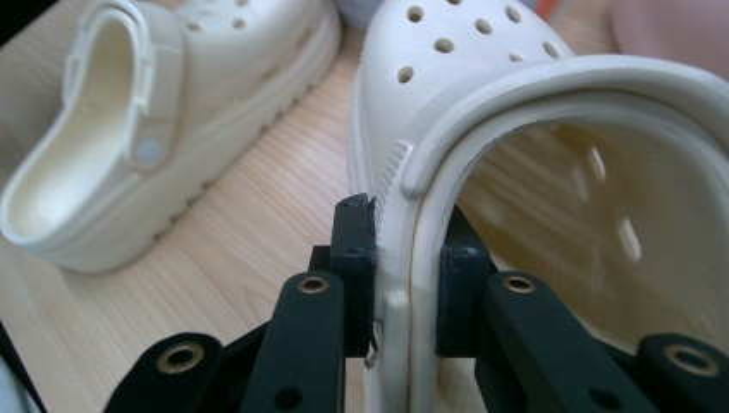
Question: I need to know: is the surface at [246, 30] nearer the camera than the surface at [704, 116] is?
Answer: no

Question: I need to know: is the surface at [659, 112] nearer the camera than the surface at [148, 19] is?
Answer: yes

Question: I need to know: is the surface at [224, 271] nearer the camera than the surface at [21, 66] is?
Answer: yes

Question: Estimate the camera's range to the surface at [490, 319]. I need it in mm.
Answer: 68 mm

